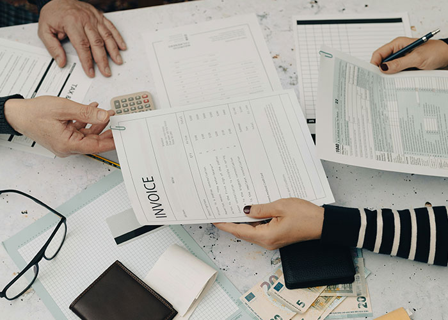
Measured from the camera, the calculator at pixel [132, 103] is 91.7 centimetres away.
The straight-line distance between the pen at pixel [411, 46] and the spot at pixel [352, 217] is 30.8 centimetres.
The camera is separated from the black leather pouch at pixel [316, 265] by 80.4 centimetres.
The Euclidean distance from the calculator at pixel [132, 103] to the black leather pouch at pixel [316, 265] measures 39.5 centimetres.
